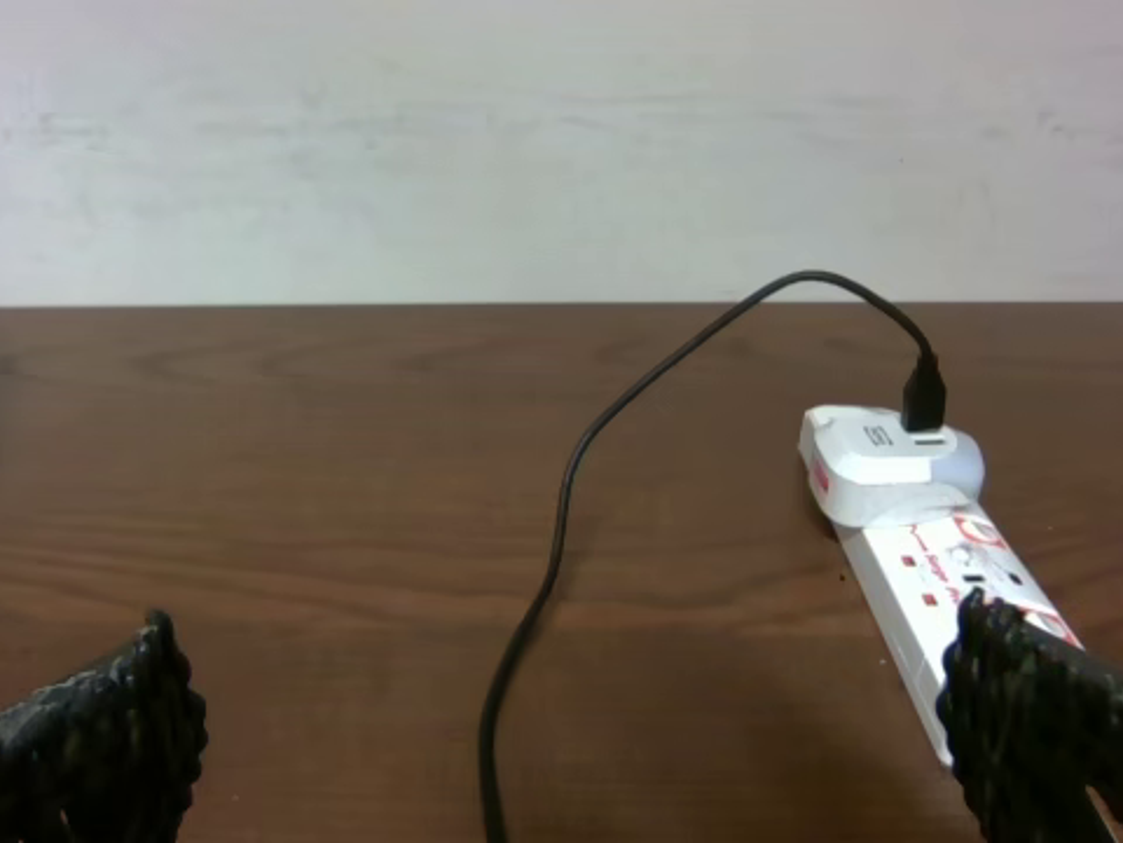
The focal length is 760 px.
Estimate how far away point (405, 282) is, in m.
0.612
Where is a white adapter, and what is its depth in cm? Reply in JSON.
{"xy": [897, 481], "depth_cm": 31.8}
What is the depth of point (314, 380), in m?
0.513
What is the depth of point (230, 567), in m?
0.357
